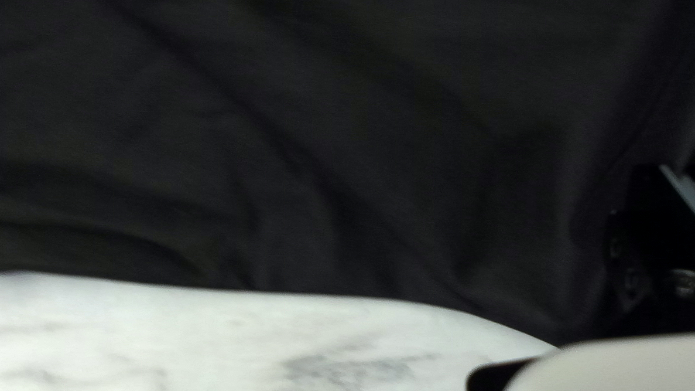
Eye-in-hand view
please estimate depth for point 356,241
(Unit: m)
0.209 m

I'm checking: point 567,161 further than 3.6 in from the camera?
yes

